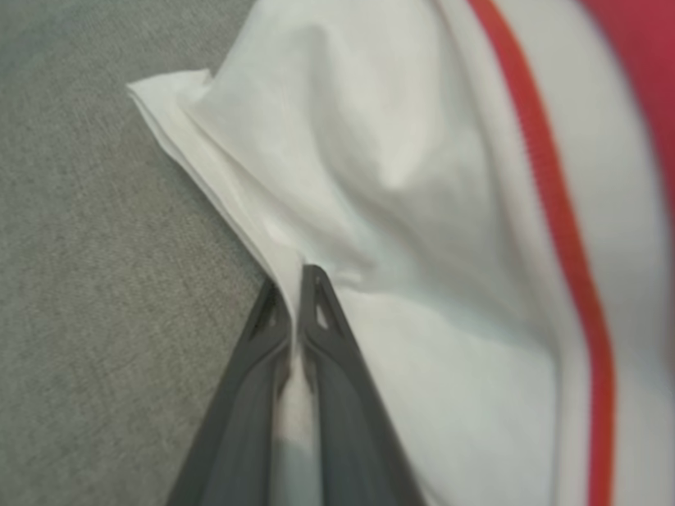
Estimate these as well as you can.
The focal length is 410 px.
### At what distance from the camera does point (99, 66) appear? Report lengths in centimeters. Just the number.
12

### Work out how far point (190, 372) is from the camera's viewpoint. Report lengths in centimeters. Just the number.
9

### Guess how far point (41, 498) is from the lens. Report lengths in centimeters. Just the number.
8

